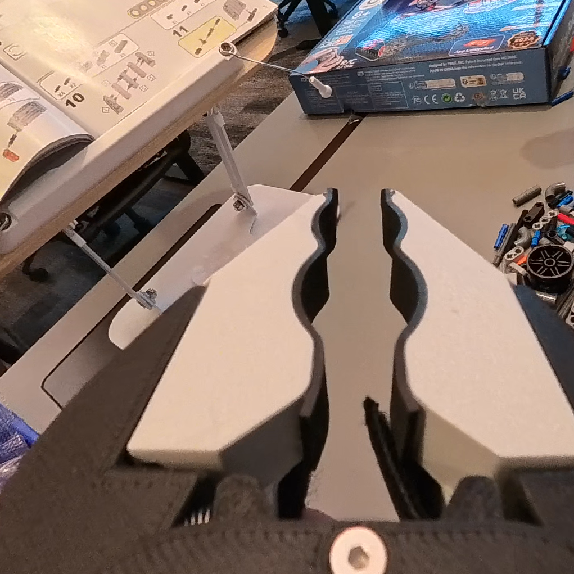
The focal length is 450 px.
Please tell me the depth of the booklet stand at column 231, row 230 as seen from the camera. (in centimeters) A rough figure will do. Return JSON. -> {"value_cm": 50}
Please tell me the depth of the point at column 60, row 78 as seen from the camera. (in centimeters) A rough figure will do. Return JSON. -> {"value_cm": 33}
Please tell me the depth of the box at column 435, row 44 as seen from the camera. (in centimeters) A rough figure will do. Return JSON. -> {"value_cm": 44}
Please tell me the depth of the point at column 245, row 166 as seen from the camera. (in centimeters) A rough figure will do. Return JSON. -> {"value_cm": 59}
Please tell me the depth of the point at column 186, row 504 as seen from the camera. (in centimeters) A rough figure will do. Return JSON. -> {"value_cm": 6}
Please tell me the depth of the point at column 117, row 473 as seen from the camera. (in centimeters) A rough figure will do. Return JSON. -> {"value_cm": 7}
